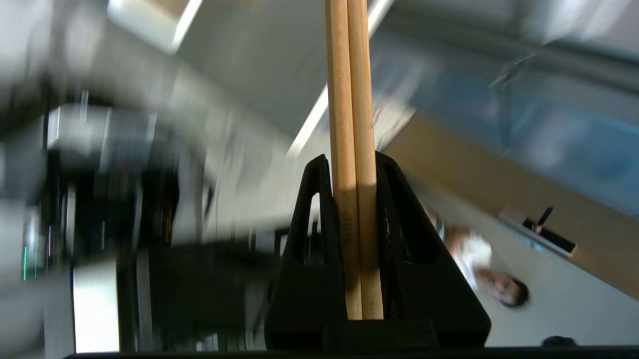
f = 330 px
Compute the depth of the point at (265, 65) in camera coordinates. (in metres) About 0.342 m.
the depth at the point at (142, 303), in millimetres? Roughly 483 mm from the viewpoint.
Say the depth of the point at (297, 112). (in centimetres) 31.2 cm or so.
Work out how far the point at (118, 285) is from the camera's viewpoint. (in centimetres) About 47.5 cm.
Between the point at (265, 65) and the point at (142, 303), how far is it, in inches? Close to 15.6 in.
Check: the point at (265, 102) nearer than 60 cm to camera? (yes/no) yes
